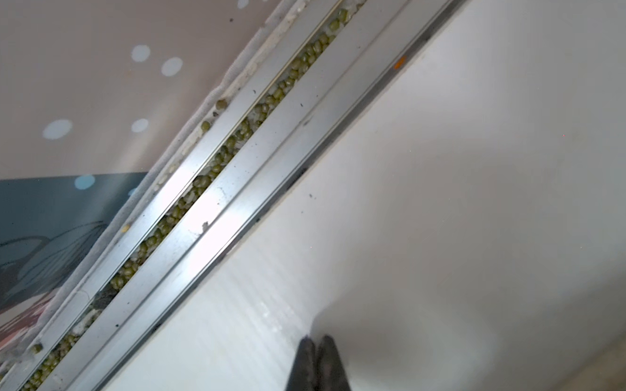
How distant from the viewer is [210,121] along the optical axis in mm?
150

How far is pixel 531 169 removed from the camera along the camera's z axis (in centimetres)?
7.7

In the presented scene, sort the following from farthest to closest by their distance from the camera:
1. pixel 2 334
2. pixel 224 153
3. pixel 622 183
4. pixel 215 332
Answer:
pixel 2 334 > pixel 224 153 > pixel 215 332 > pixel 622 183

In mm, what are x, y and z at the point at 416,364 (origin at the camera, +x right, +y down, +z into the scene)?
(29, 43, 90)

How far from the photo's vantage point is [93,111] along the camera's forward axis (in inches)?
4.16

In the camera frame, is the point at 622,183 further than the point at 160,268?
No

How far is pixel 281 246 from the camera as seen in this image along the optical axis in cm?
9.6

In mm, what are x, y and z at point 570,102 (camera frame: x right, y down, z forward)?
(60, -21, 73)

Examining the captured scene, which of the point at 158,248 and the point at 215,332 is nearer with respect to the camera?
the point at 215,332

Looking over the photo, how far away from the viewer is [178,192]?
160 mm

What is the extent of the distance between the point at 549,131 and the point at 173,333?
0.123m

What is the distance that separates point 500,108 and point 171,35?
0.103m

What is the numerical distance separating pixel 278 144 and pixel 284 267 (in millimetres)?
62

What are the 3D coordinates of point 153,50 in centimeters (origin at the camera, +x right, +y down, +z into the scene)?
(-5.3, -4.6, 10.3)

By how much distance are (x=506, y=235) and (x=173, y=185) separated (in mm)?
144

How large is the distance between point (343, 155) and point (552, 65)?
0.176ft

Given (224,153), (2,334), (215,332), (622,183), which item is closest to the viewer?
(622,183)

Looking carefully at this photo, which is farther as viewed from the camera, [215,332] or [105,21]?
[215,332]

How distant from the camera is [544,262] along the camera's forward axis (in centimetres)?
7.9

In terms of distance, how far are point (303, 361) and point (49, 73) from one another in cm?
9.9

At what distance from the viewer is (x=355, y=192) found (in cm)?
8.8

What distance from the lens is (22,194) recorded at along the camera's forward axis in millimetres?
111

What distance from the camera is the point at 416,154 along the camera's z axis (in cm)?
8.3
